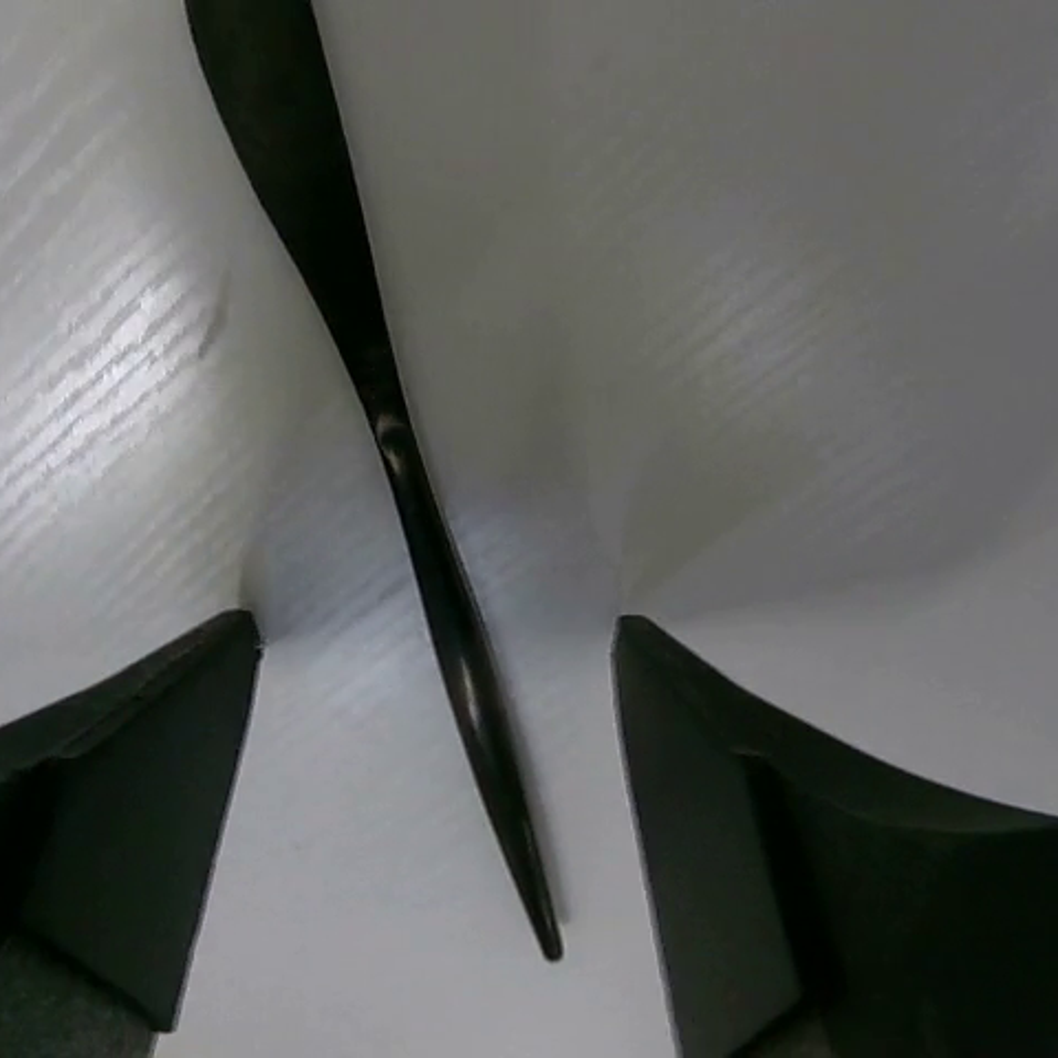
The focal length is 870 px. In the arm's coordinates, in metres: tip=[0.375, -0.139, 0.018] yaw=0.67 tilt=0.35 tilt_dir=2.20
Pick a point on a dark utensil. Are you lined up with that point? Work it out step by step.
Dark utensil: pixel (261, 49)
Spot straight below the gripper: (430, 632)
Gap right in the picture ≈ -0.019 m
Gap up in the picture ≈ 0.089 m
Picture right, in the arm's axes = (cos(yaw), sin(yaw)) = (cos(0.67), sin(0.67)) = (0.784, 0.621)
Picture up, in the arm's axes = (-sin(yaw), cos(yaw)) = (-0.621, 0.784)
Move = gap right × picture right + gap up × picture up = -0.019 × (0.784, 0.621) + 0.089 × (-0.621, 0.784) = (-0.070, 0.058) m
New position = tip + move = (0.375, -0.139) + (-0.070, 0.058) = (0.305, -0.081) m
Distance to move = √((-0.070)² + 0.058²) = 0.091 m
Lined up (within 0.02 m)? 0.091 ≥ 0.02, so no
